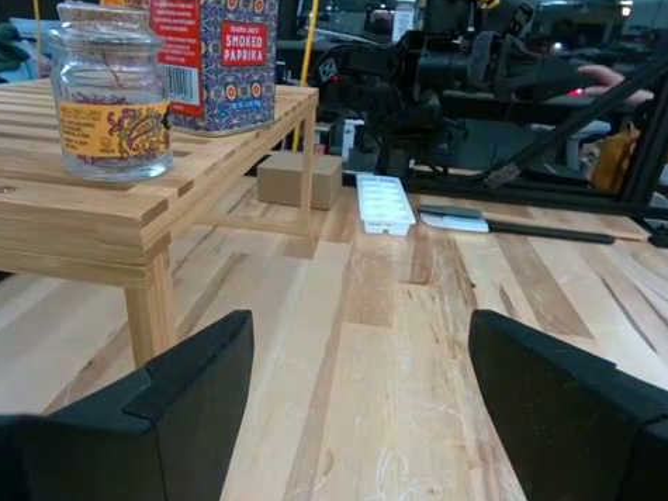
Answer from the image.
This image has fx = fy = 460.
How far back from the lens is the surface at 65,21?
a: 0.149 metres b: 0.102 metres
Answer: a
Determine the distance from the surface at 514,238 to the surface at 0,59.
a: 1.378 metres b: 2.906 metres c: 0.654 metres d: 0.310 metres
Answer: a
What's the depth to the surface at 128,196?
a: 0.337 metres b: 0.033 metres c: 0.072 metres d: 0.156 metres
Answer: d
